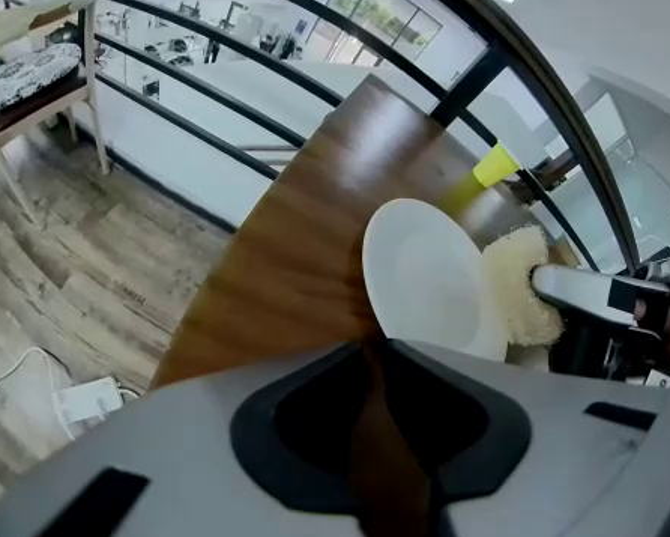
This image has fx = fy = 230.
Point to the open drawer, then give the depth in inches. can't see any open drawer
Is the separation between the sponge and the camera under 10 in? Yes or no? yes
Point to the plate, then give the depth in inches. (x=425, y=276), 6.2 in
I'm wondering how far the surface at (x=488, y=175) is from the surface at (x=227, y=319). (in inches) 17.4 in
